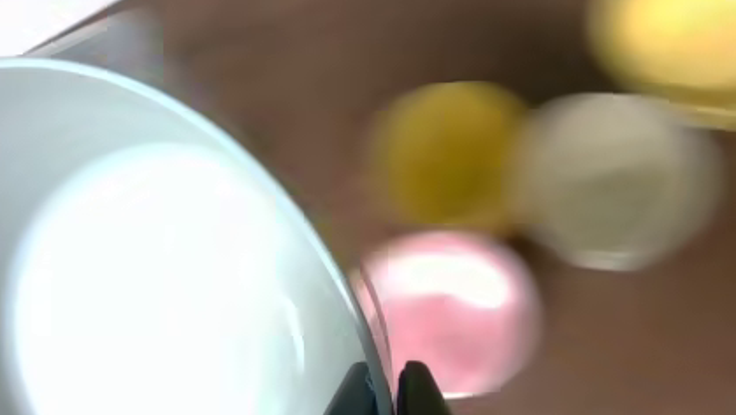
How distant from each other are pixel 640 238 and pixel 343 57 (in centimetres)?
26.8

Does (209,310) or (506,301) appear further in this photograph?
(506,301)

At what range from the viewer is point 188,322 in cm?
13.7

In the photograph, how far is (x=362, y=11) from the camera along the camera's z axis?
44.0 centimetres

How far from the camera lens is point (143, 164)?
5.25 inches

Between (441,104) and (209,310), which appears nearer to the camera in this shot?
(209,310)

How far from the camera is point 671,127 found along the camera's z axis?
244 millimetres

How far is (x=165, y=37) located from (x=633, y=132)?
41.7 centimetres

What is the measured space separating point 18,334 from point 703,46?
36.5cm

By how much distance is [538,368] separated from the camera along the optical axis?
31.3 centimetres

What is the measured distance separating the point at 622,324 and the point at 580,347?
1.01 inches

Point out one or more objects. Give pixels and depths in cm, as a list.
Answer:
- whitish cup (612, 178): 25.5 cm
- yellow cup (452, 150): 30.2 cm
- pale blue-white bowl (90, 291): 14.0 cm

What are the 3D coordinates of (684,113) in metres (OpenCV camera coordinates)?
(0.183, -0.054, 0.323)

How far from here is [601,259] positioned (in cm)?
24.6

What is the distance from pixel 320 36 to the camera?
1.472 ft

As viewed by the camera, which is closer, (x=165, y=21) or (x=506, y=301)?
(x=506, y=301)

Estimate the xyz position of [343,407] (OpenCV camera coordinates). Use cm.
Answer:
(-0.3, 2.8, 7.9)

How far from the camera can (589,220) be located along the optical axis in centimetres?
25.1
